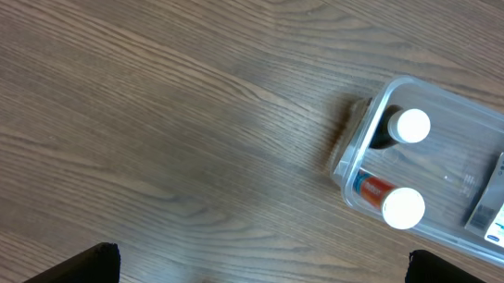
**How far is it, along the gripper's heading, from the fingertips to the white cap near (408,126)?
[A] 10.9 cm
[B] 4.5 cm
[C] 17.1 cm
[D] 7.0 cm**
C

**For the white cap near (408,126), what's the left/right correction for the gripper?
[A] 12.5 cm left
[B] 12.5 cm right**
B

